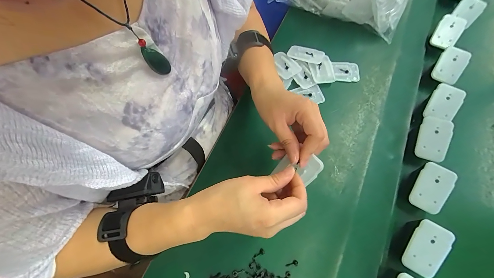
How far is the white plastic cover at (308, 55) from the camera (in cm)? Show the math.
Opposite edges: (288, 50), (322, 58)
Actual size: about 7.0 cm
Size in pixels = sqrt((322 - 288)^2 + (58 - 50)^2) = 35 px
Focal length: about 220 px
Distance from the camera = focal length * actual size / size in pixels = 220 * 7.0 / 35 = 44.0 cm
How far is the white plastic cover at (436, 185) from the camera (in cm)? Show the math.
Opposite edges: (443, 167), (422, 209)
Actual size: about 6.9 cm
Size in pixels = sqrt((443 - 422)^2 + (209 - 167)^2) = 47 px
Distance from the camera = focal length * actual size / size in pixels = 220 * 6.9 / 47 = 32.3 cm
